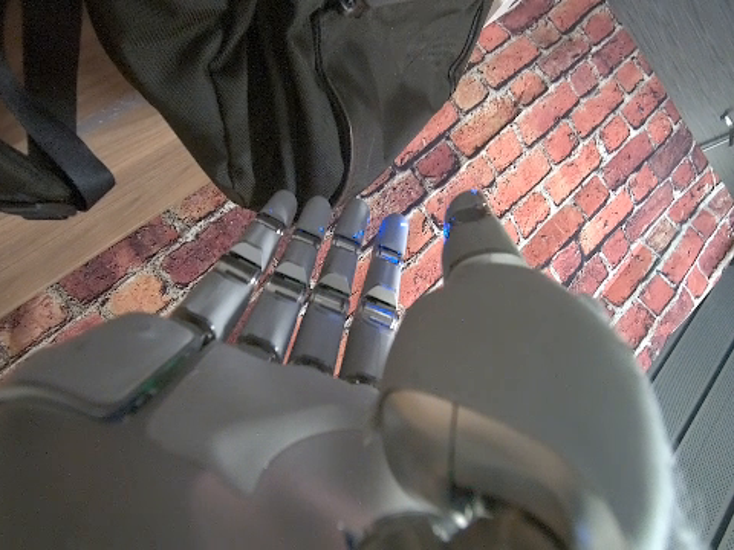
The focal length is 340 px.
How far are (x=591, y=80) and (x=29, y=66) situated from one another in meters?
1.039

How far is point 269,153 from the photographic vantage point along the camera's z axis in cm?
19.4

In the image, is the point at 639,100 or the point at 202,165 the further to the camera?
the point at 639,100

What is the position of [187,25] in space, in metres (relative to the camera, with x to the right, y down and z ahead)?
(-0.072, -0.092, 0.133)

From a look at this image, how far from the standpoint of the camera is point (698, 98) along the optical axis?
5.653 feet

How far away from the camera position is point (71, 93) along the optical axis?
20.3cm

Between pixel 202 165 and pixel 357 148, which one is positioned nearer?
pixel 202 165

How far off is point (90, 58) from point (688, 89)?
2329mm

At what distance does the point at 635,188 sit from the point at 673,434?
1.024 meters

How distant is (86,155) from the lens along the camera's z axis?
215mm

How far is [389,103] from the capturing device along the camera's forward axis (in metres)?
0.288

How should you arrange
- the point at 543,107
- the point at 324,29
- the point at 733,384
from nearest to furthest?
the point at 324,29
the point at 543,107
the point at 733,384

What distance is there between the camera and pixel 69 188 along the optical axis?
21.1 cm

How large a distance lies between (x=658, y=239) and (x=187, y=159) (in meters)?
1.052

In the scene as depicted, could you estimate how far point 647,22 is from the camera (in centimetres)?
168.5

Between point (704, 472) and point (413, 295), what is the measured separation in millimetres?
1330

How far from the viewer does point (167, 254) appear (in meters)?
0.522

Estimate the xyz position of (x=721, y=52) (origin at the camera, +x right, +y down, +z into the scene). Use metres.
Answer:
(1.479, -0.862, 1.594)

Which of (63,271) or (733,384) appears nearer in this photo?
(63,271)

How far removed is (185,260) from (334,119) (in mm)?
445

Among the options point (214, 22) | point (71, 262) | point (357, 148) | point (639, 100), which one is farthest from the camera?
point (639, 100)

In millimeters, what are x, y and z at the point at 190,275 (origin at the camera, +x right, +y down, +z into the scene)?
(-291, 2, 533)

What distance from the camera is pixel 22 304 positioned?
17.53 inches
